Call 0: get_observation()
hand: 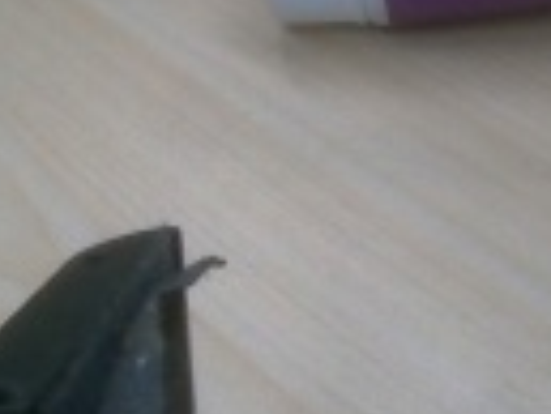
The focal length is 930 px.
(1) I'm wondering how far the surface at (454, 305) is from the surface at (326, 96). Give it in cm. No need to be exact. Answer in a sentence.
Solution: The estimated distance from the surface at (454, 305) to the surface at (326, 96) is 5 centimetres.
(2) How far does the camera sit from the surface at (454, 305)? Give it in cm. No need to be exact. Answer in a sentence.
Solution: The camera sees the surface at (454, 305) at a depth of 15 centimetres.
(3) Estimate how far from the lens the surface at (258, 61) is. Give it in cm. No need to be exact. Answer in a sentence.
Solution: Relative to the camera, the surface at (258, 61) sits at a depth of 19 centimetres.
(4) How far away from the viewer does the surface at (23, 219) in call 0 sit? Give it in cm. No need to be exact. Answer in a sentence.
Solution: Seen from the camera, the surface at (23, 219) in call 0 lies at a depth of 17 centimetres.
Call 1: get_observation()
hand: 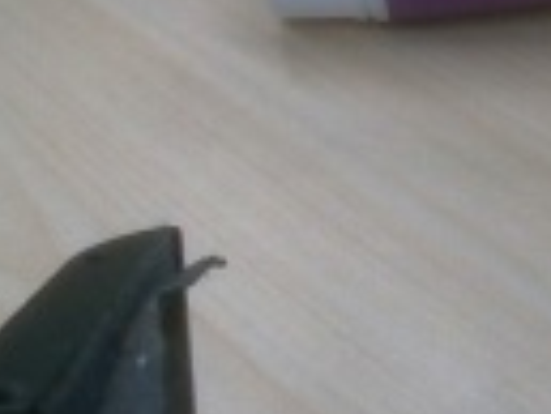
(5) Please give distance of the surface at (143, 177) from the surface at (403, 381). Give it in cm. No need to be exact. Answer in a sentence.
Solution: The real-world distance between the surface at (143, 177) and the surface at (403, 381) is approximately 6 centimetres.
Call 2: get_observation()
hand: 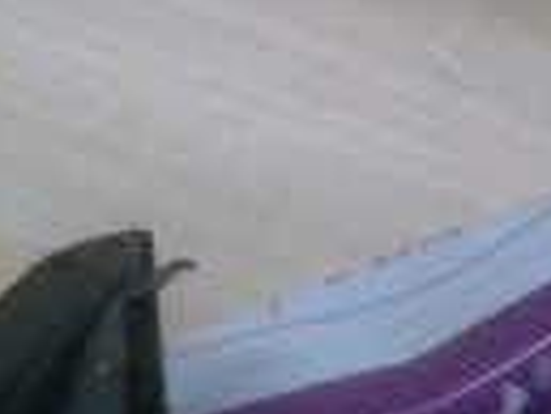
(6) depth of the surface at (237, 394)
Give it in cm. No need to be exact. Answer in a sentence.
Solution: The depth of the surface at (237, 394) is 10 centimetres.
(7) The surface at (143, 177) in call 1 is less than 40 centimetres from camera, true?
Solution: yes
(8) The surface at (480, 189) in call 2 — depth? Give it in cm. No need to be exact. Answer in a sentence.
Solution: Looking through the camera, the surface at (480, 189) in call 2 is about 13 centimetres away.
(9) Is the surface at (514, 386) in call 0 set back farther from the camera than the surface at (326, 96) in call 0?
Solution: no
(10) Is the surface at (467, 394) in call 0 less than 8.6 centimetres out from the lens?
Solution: no
